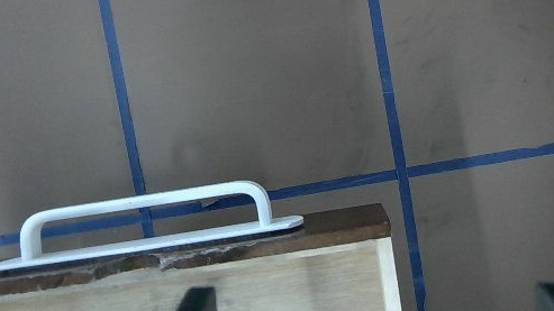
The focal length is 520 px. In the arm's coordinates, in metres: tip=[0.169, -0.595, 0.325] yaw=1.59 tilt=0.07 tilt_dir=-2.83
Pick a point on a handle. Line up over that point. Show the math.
Handle: at (32, 249)
Spot straight below the gripper: (354, 159)
Offset right in the image ≈ -0.219 m
Offset up in the image ≈ -0.039 m
Image right, in the arm's axes = (cos(yaw), sin(yaw)) = (cos(1.59), sin(1.59)) = (-0.019, 1.000)
Image up, in the arm's axes = (-sin(yaw), cos(yaw)) = (-1.000, -0.019)
Move = offset right · image right + offset up · image up = -0.219 · (-0.019, 1.000) + (-0.039) · (-1.000, -0.019) = (0.043, -0.218) m
Goal = tip + move = (0.169, -0.595) + (0.043, -0.218) = (0.212, -0.813) m
Length of the move = √(0.043² + (-0.218)²) = 0.222 m
Lined up before the move (within 0.02 m)? 0.222 ≥ 0.02, so no
